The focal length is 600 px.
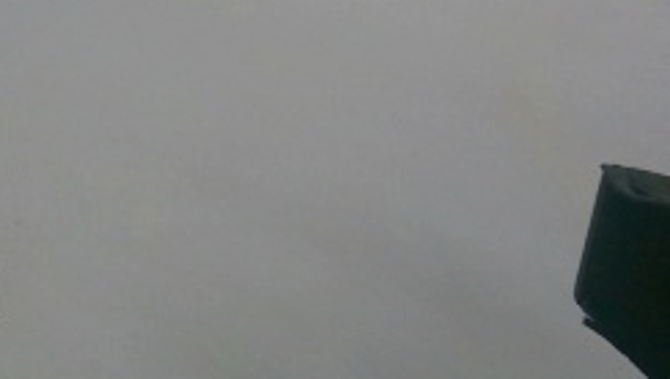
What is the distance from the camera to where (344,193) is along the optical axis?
21.6 cm

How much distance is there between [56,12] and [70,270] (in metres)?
0.15

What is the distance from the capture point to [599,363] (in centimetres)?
18.0

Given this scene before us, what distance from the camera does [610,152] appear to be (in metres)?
0.24

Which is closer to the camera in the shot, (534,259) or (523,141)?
(534,259)

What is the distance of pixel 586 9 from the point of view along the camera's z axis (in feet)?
1.04

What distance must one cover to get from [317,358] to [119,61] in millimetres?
160

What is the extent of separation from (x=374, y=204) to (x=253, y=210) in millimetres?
42

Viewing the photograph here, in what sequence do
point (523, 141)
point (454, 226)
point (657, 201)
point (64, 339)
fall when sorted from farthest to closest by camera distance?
point (523, 141) > point (454, 226) > point (64, 339) > point (657, 201)

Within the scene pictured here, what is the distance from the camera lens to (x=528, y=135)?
246 millimetres

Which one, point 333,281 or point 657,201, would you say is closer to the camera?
point 657,201

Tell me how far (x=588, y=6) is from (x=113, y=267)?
0.870ft

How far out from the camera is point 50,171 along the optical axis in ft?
0.68

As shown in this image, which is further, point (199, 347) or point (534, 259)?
point (534, 259)

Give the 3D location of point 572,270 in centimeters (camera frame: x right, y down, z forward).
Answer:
(7.4, 2.6, 20.3)

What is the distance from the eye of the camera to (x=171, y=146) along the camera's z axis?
22.2 centimetres

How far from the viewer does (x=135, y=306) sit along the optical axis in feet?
0.57

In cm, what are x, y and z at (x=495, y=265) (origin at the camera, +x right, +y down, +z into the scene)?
(5.0, 2.4, 20.1)

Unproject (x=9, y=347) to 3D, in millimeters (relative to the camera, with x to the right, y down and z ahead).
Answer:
(-94, 46, 160)

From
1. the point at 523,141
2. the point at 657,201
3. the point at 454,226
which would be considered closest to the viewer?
the point at 657,201

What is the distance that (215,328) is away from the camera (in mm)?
173

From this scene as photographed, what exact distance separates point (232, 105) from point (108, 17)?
0.284 ft

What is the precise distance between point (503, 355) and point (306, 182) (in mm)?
86
